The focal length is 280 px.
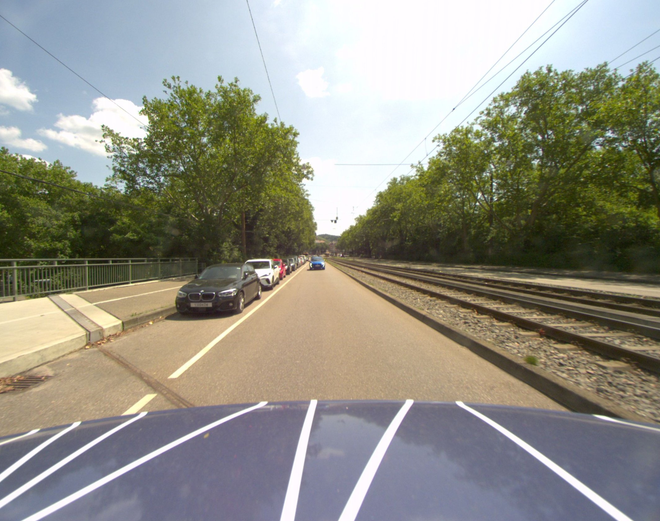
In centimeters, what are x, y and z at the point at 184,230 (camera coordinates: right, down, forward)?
(-1259, -262, 2372)

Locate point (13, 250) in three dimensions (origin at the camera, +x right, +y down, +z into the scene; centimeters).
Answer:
(-3979, -125, 3332)

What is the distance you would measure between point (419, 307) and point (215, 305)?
553 centimetres

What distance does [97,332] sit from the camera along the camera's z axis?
18.2 feet

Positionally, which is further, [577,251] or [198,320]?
[577,251]

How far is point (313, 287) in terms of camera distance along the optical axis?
1490cm

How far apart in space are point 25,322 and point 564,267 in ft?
107

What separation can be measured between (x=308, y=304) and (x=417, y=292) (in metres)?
4.09

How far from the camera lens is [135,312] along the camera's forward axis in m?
7.56

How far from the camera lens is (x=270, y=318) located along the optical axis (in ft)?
25.5

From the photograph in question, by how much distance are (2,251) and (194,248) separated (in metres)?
29.9

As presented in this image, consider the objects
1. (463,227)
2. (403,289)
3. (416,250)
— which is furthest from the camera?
(416,250)

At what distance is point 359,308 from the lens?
356 inches

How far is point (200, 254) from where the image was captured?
2263 cm

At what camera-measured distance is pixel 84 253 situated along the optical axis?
741 inches

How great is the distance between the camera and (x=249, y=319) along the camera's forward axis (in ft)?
25.3

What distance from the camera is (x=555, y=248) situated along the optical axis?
26.8m

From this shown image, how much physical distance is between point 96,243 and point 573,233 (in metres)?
37.4

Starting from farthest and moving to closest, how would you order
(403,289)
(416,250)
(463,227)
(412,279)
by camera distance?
(416,250) → (463,227) → (412,279) → (403,289)

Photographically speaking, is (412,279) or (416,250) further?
(416,250)

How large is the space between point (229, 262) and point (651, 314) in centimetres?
2608

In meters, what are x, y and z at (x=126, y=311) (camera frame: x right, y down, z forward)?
(-5.77, 1.43, 7.69)
